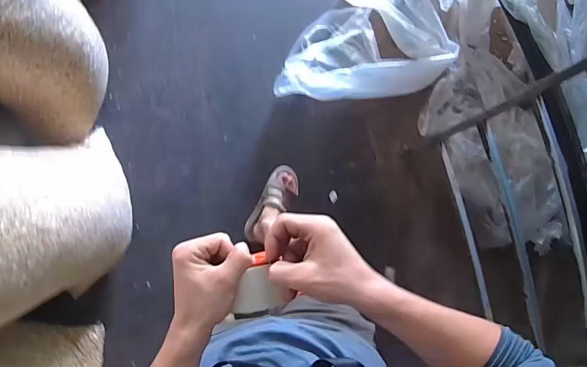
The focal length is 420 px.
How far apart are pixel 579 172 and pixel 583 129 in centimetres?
31.3

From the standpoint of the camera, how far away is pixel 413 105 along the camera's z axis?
5.696ft

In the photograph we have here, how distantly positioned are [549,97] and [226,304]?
173.8 centimetres

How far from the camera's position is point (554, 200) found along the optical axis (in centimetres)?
168.6

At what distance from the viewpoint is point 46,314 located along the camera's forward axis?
1.25 metres

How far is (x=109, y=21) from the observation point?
156.1cm

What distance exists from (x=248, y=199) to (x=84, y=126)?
0.68m

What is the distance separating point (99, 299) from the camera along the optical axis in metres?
1.45

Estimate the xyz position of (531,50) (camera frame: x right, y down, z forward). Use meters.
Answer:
(1.085, -0.550, 1.587)

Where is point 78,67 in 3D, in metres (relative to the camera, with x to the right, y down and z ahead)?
(-0.672, -0.350, 1.148)

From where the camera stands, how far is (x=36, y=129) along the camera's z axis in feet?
4.12

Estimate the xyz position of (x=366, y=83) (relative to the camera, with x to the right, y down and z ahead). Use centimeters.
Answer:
(28.5, -38.1, 156.8)

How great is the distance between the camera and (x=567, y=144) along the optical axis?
159.9 centimetres

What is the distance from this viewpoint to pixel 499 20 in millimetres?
1889

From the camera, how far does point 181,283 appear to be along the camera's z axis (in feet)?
1.38

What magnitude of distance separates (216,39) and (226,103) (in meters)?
0.29
